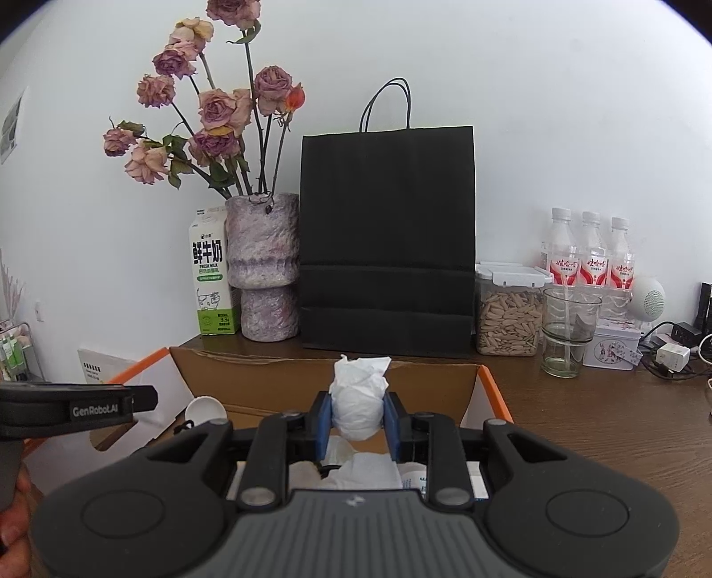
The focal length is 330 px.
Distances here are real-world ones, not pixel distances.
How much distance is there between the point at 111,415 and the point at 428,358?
415 mm

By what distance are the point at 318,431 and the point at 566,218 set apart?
0.526 m

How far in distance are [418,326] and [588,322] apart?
24.4cm

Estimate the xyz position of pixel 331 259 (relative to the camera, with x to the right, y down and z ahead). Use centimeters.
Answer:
(-3.7, -9.0, 47.6)

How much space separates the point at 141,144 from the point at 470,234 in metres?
0.504

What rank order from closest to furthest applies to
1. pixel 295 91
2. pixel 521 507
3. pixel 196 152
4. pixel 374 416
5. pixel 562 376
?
pixel 521 507, pixel 374 416, pixel 295 91, pixel 562 376, pixel 196 152

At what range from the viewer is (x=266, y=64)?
49.1 centimetres

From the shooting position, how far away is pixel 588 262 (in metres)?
0.438

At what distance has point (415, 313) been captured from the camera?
46.5 cm

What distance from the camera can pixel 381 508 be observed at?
53mm

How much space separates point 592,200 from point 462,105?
280 mm

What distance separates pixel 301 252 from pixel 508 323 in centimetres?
32.0

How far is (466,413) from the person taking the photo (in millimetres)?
289

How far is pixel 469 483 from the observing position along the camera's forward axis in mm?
59

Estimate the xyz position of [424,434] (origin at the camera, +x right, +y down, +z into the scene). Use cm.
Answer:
(2.0, 3.4, 9.5)

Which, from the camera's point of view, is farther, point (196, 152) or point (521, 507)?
point (196, 152)

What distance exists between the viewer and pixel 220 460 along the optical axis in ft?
0.241

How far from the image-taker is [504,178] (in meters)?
0.475

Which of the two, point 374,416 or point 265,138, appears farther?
point 265,138

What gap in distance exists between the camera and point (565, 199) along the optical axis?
457 millimetres

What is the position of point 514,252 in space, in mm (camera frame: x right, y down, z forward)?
(268, -116, 510)

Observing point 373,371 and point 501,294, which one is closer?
point 373,371

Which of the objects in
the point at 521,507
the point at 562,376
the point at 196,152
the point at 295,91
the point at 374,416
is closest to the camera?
the point at 521,507
